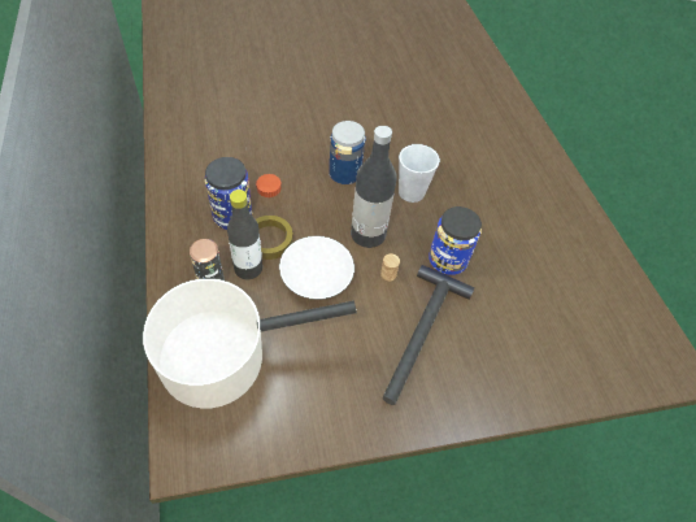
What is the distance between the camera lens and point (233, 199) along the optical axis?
0.98 meters

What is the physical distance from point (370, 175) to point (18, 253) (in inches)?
23.88

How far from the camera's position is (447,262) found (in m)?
1.17

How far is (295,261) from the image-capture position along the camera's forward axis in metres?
1.18

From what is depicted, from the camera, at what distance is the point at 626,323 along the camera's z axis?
1167 millimetres

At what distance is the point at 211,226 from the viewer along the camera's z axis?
4.041 feet

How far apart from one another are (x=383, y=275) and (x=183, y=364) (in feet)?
1.41

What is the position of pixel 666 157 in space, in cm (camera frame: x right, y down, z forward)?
(127.5, -42.3, 243.6)

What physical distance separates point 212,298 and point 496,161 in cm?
75.1

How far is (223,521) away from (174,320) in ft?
2.52

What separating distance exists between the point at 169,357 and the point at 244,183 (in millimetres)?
369

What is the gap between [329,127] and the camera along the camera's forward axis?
1424 millimetres

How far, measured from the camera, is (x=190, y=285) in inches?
40.29

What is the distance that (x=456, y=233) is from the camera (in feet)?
3.60

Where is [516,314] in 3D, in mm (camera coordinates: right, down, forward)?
(321, 102, 1161)

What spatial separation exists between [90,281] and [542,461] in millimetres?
1325

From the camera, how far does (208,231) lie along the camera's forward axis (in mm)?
1224

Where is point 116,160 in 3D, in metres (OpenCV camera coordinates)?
(-0.674, -0.291, 1.583)
